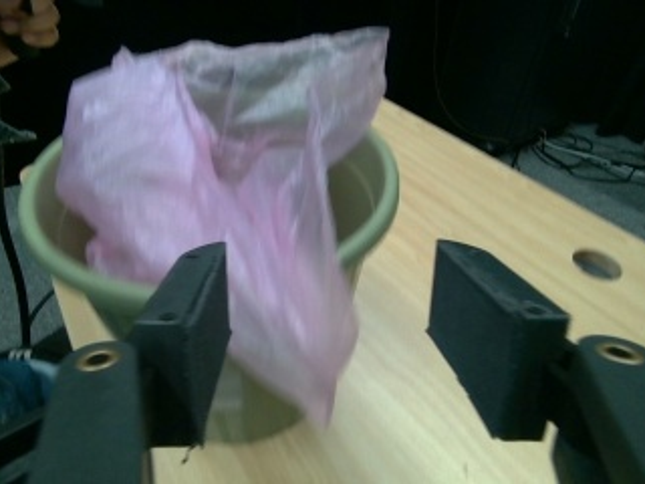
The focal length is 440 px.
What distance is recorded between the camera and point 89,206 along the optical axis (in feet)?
0.606

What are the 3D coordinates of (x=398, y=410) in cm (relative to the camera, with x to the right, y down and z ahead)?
(6.1, 13.6, 35.9)

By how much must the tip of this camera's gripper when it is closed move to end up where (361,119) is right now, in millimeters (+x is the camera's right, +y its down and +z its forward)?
(22, -80, 154)

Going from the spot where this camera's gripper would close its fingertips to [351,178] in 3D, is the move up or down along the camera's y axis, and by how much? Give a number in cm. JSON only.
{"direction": "up", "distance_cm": 5.2}

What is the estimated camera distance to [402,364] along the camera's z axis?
39.2 cm

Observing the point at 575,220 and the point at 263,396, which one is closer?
the point at 263,396

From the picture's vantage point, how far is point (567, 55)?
1.732m

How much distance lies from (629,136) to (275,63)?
241.2 centimetres

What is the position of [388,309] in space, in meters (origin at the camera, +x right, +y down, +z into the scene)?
(0.064, 0.067, 0.437)

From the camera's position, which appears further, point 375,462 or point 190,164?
point 375,462

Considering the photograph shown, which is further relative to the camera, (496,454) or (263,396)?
(496,454)

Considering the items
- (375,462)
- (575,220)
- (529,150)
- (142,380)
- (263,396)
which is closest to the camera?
(142,380)

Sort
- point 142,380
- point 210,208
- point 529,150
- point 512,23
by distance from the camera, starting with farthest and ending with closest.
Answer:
point 529,150
point 512,23
point 210,208
point 142,380

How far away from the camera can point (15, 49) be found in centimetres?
35.9

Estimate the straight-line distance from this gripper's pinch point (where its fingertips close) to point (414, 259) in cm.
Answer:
39.5

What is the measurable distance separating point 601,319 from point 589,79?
6.463 feet

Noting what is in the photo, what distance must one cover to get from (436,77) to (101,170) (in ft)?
5.977

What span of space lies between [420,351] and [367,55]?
0.260m

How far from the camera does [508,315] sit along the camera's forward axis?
0.236 feet

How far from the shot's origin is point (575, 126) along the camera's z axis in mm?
2217

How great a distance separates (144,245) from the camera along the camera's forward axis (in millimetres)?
181

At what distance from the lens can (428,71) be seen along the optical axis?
5.890 feet

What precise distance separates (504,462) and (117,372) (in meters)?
0.351

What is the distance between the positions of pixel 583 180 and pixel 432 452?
1.871 meters

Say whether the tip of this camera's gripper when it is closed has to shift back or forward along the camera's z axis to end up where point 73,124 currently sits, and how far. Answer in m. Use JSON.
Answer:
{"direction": "forward", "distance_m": 0.089}

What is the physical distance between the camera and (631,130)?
6.972ft

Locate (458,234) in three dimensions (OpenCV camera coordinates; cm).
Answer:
(16.0, -0.8, 53.1)
